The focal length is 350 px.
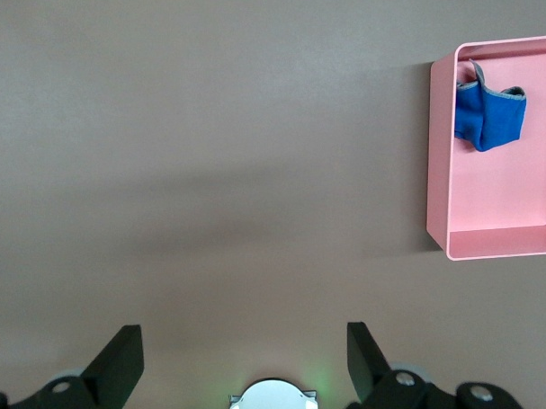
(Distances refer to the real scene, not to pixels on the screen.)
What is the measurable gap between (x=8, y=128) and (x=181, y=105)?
1.042 feet

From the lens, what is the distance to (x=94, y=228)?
656mm

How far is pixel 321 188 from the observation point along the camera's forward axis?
629 mm

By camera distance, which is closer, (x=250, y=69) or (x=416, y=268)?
(x=250, y=69)

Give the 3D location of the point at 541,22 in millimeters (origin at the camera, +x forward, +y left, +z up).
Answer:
(556, -428, 291)

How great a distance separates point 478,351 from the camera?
0.71 m

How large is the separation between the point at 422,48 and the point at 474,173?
9.21 inches

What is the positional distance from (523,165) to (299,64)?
0.43m

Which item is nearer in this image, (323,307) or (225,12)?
(225,12)

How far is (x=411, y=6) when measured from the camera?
1.810 ft

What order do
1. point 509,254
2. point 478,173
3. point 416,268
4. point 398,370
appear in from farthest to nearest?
1. point 416,268
2. point 478,173
3. point 509,254
4. point 398,370

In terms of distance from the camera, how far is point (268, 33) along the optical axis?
0.56 metres

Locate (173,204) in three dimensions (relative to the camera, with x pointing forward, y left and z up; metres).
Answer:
(0.642, 0.185, 0.000)

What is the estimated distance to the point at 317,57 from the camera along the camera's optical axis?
0.57m

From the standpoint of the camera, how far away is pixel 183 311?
2.290 feet

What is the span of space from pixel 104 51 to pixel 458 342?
858 mm

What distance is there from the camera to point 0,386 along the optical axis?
2.472 ft

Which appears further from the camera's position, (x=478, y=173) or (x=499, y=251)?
(x=478, y=173)

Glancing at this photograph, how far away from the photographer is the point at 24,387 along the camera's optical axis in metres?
0.75

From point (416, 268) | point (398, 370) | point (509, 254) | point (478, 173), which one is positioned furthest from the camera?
point (416, 268)

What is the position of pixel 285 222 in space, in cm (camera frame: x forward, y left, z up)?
(64.7, -2.3, -3.3)

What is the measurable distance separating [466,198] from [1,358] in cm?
99.6

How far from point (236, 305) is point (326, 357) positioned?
0.720 feet
